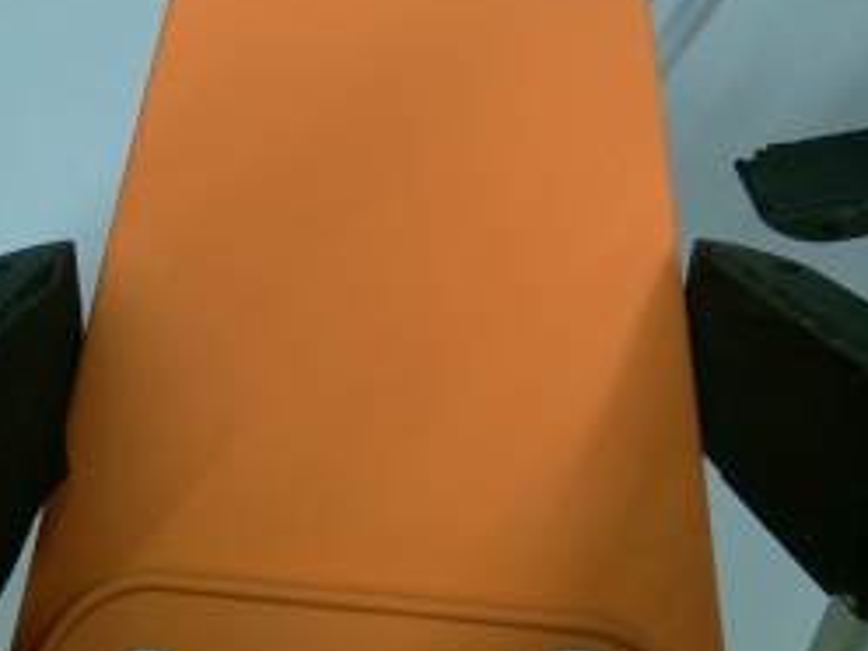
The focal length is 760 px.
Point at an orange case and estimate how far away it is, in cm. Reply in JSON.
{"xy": [376, 509], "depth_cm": 7.9}
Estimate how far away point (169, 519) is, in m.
0.078
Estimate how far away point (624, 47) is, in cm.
10.3
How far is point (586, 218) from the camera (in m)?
0.093
